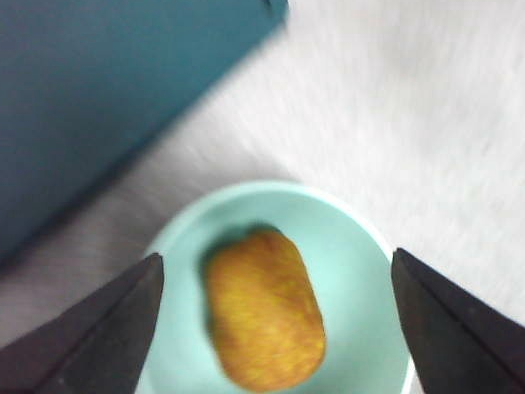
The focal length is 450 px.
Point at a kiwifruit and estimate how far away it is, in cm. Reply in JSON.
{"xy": [264, 309], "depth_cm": 19.9}
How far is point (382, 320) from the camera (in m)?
0.21
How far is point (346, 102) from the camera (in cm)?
29.2
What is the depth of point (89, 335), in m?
0.08
